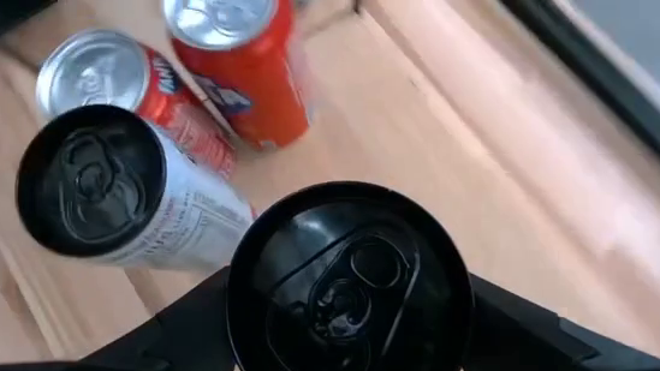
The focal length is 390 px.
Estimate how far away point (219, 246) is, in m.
0.191
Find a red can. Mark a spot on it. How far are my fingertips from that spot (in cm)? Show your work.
Where the fingertips would meet: pixel (353, 283), depth: about 10.9 cm
Red can: pixel (237, 42), depth: about 17.7 cm
Forward = object depth - fingertip depth = 17.7 - 10.9 = 6.8 cm
Right of the fingertips: about -4.6 cm
Down from the fingertips: about -9.8 cm
Distance = sqrt(forward^2 + right^2 + down^2) = sqrt(6.8^2 + (-4.6)^2 + (-9.8)^2) = 12.8 cm
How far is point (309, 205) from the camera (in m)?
0.095
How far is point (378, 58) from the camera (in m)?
0.301
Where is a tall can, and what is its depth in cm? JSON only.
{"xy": [103, 70], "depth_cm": 18.0}
